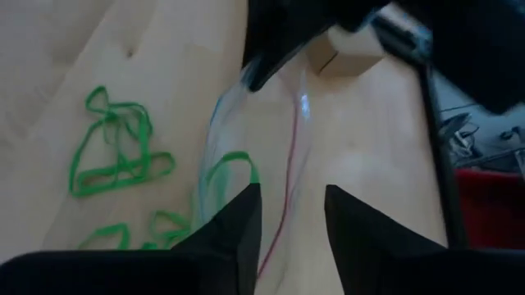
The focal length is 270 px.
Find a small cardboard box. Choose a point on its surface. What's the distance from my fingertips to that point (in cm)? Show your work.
Where the fingertips would meet: at (291, 194), depth ≈ 10.9 cm
Small cardboard box: at (343, 52), depth ≈ 36.0 cm
Forward = object depth - fingertip depth = 36.0 - 10.9 = 25.1 cm
Right of the fingertips ≈ 9.5 cm
Down from the fingertips ≈ -14.8 cm
Straight-line distance = sqrt(forward^2 + right^2 + down^2) = sqrt(25.1^2 + 9.5^2 + (-14.8)^2) = 30.6 cm
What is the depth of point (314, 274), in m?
0.277
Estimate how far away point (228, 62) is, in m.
0.330
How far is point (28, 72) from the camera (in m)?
0.226
